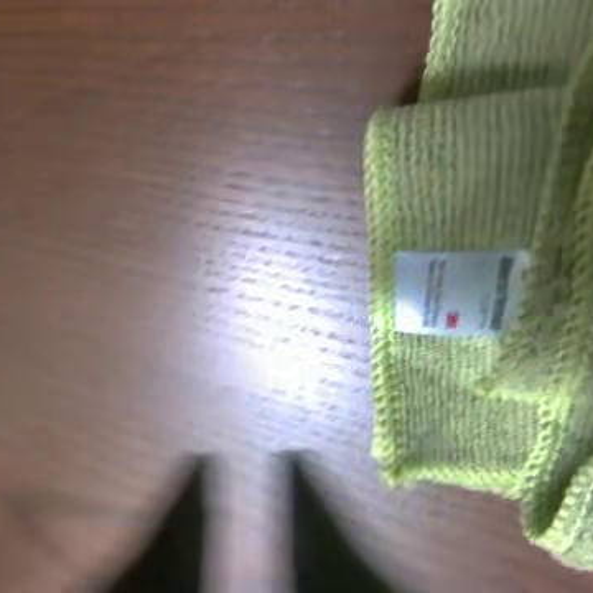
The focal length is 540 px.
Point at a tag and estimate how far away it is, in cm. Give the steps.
Pixel: (460, 289)
Opposite edges: (461, 252), (461, 335)
Span in pixels = 335 - 252 = 83 px
True span ≈ 1.8 cm
Depth = focal length × true span / span in pixels = 540 × 1.8 / 83 = 11.7 cm
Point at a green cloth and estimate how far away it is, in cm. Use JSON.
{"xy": [577, 150], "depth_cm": 9.0}
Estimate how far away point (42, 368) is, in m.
0.196
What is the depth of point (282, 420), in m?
0.162
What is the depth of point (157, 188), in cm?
14.6
